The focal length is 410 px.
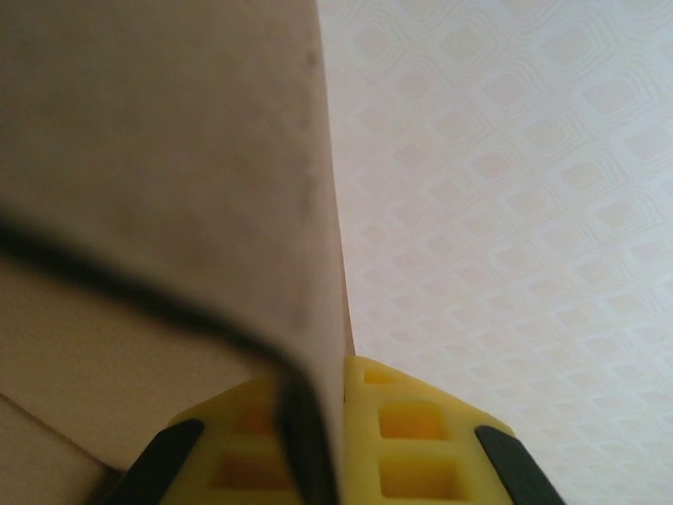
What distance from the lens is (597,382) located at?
467mm

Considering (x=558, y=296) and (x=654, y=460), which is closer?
(x=558, y=296)

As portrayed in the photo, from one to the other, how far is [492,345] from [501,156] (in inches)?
9.63

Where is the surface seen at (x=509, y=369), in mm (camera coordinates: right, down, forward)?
(215, 147, 505)

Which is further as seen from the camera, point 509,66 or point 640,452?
point 640,452

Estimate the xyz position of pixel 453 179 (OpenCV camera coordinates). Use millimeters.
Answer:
(108, -65, 375)

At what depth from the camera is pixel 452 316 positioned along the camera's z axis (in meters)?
0.481

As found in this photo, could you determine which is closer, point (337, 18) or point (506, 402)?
point (337, 18)

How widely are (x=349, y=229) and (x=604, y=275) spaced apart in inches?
9.87

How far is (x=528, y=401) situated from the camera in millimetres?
529

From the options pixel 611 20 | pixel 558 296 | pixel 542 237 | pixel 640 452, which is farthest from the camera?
pixel 640 452

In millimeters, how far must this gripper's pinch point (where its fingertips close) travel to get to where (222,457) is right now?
41

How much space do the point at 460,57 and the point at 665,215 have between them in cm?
20.8

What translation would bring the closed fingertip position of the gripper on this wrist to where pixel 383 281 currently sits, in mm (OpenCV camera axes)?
(56, 7, 392)

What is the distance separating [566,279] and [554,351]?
0.110 m

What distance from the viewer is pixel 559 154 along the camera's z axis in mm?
328

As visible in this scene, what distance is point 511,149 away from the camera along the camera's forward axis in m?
0.339

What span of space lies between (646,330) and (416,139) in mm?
296

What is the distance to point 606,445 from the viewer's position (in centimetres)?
53.1

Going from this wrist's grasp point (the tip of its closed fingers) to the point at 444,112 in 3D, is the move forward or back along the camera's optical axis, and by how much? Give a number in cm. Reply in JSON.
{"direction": "forward", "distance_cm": 24.5}

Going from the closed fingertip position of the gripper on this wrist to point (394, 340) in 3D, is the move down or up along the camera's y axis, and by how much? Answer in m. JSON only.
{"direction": "down", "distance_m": 0.089}

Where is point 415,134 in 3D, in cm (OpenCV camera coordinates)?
(7.1, -10.2, 36.1)

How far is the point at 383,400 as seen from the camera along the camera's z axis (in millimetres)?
72

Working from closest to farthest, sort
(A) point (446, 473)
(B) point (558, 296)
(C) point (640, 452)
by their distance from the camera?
(A) point (446, 473) → (B) point (558, 296) → (C) point (640, 452)

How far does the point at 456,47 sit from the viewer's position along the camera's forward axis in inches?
12.14

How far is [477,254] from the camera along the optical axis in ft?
1.361

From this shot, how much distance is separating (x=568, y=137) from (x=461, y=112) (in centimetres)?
8.4
